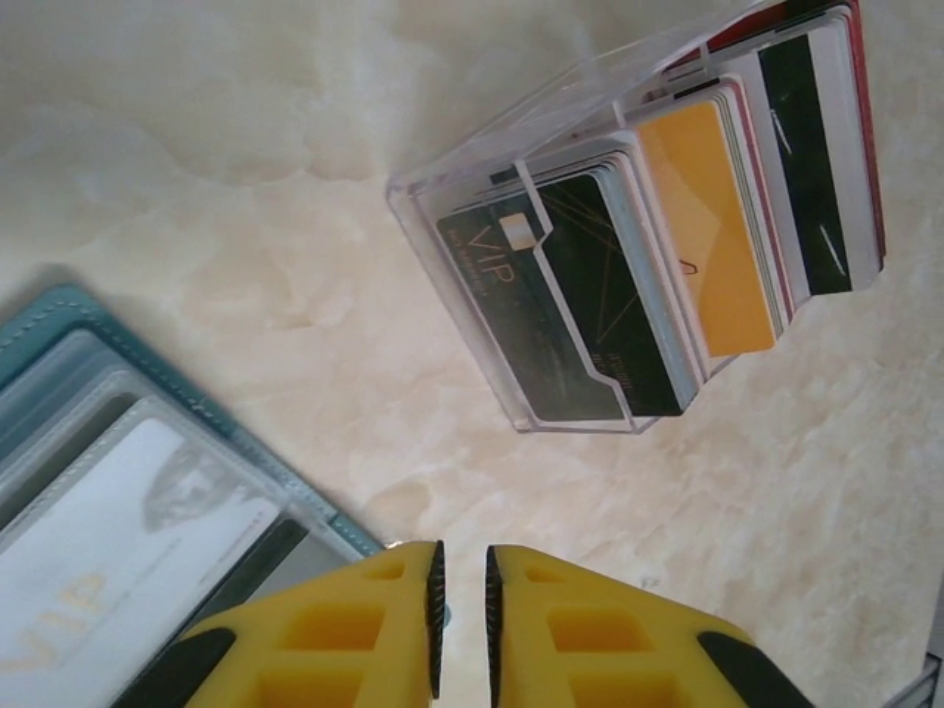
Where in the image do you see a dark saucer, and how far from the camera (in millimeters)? Dark saucer not visible
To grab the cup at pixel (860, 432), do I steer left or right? Not in the image
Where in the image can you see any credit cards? (708, 221)
